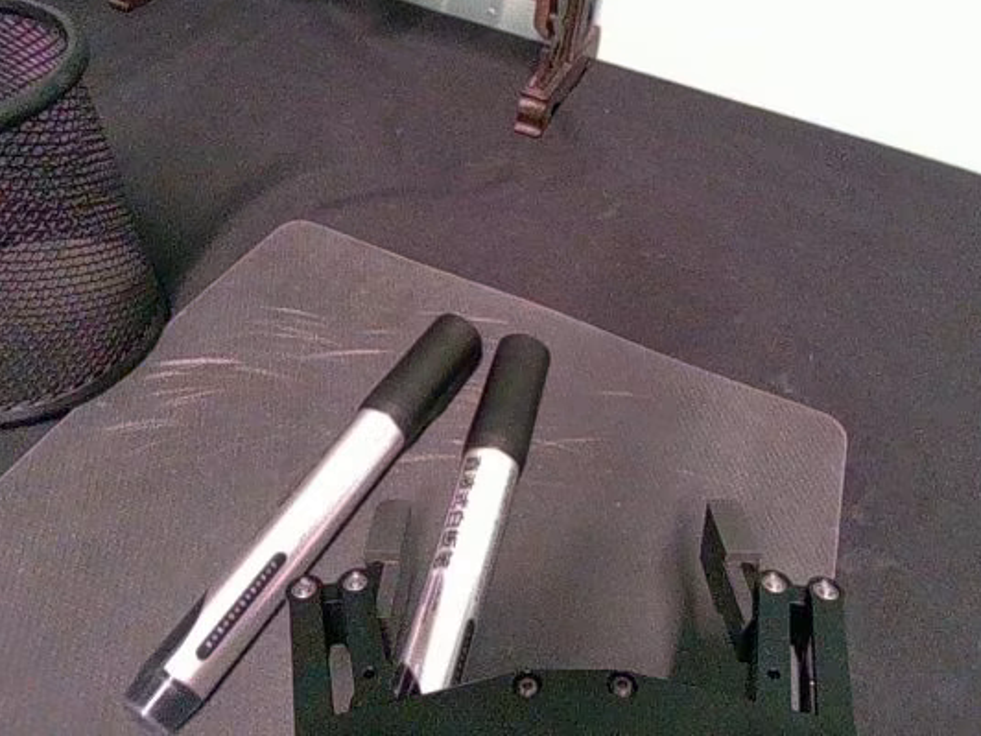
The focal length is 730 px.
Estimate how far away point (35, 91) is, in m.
0.173
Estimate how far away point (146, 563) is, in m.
0.193
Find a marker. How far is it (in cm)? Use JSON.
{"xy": [203, 648], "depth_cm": 16.7}
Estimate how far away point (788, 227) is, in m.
0.332
